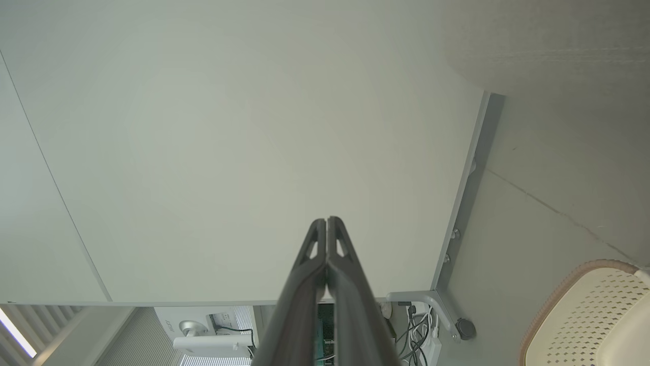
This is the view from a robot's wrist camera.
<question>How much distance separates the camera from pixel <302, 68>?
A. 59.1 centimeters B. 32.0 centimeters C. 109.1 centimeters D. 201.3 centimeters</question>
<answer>A. 59.1 centimeters</answer>
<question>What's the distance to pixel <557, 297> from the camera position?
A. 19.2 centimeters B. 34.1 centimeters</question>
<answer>B. 34.1 centimeters</answer>
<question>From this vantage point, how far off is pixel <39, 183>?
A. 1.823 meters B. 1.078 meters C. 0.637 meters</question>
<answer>C. 0.637 meters</answer>
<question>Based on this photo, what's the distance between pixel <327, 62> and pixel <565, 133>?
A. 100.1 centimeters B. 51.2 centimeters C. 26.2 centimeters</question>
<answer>B. 51.2 centimeters</answer>
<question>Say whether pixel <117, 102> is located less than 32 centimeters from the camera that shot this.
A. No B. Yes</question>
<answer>A. No</answer>
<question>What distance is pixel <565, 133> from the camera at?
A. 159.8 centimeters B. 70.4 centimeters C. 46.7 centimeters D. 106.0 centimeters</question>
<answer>C. 46.7 centimeters</answer>
